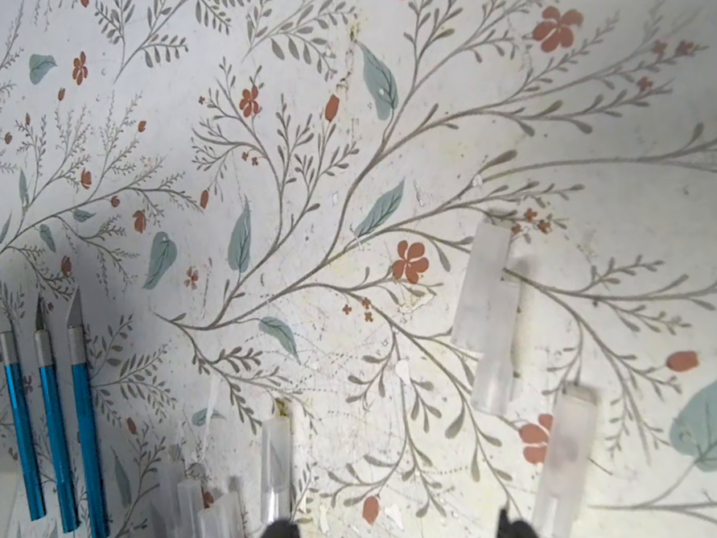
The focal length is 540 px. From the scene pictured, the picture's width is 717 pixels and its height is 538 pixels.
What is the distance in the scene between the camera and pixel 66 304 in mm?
346

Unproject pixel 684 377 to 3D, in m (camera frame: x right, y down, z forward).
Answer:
(0.095, 0.029, 0.151)

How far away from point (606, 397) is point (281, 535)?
0.116m

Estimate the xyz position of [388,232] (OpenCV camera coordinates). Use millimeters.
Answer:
(12, -14, 209)

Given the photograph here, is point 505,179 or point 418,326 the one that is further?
point 418,326

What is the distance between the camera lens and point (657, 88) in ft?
0.494

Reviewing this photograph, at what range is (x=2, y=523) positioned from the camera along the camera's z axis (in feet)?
0.713

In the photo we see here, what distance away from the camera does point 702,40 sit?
14.3 centimetres

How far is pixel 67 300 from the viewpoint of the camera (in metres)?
0.346

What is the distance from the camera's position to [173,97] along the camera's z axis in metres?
0.279

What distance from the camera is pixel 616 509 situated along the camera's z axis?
165 mm

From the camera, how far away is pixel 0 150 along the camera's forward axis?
0.387 metres

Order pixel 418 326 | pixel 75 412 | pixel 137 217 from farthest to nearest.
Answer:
pixel 75 412 > pixel 137 217 > pixel 418 326

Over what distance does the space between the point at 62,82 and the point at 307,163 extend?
0.200m

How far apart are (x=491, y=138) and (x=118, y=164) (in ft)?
0.713

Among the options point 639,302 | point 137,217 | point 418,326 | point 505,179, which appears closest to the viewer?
point 639,302

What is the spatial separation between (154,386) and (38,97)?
7.55 inches

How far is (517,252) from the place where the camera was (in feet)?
0.587

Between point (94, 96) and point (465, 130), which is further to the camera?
point (94, 96)

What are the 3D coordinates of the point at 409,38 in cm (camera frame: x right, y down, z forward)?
(1.9, -8.1, 19.9)

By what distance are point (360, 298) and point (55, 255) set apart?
0.230 meters

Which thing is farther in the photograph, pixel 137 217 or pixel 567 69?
pixel 137 217

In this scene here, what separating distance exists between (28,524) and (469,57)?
39.5cm
